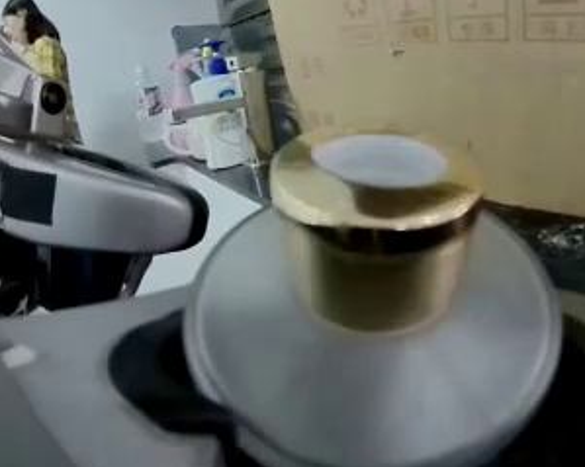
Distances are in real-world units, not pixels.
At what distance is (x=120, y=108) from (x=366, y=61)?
233.6 cm

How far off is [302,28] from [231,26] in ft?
2.605

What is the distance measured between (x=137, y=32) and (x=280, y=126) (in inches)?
88.10

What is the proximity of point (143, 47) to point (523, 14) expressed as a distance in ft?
8.370

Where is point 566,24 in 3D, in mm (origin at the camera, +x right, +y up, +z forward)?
(176, 126, 104)

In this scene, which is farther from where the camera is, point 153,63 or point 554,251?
point 153,63

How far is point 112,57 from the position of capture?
1.856 m

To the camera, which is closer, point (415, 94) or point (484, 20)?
point (484, 20)

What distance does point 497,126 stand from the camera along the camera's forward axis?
194mm

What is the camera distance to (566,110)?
14.2 centimetres

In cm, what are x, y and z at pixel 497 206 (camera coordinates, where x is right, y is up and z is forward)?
(19.3, 1.5, 24.0)

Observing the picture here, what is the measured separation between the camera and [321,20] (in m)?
0.269

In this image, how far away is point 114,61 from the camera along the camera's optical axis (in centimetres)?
187.6

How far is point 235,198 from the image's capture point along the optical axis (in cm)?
40.5

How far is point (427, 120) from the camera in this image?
0.805 feet

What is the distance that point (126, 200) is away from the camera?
111mm

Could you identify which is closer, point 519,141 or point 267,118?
point 519,141
